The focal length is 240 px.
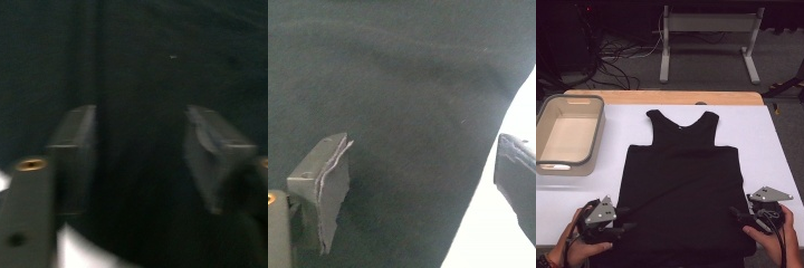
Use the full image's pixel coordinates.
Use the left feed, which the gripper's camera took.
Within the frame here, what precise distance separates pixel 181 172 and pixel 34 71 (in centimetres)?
11.9

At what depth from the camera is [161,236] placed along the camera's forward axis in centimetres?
12.2

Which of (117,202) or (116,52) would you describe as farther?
(116,52)

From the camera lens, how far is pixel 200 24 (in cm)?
20.1

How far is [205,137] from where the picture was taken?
9.3 centimetres

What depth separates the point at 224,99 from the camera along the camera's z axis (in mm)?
170

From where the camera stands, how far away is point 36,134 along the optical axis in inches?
5.73

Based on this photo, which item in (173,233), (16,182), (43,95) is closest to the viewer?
(16,182)

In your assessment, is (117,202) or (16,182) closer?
(16,182)

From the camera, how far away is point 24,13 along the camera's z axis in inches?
7.11

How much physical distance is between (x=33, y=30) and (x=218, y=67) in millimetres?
140

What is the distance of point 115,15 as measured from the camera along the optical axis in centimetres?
19.2

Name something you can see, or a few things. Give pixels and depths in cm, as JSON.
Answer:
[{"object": "dark fabric", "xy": [167, 55], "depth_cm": 18.3}]

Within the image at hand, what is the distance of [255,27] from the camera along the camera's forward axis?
202mm

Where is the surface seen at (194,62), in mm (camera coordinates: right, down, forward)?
(45, -53, 183)

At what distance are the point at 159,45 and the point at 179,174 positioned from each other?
103 mm

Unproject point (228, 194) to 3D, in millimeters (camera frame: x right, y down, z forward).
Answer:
(32, 21, 83)
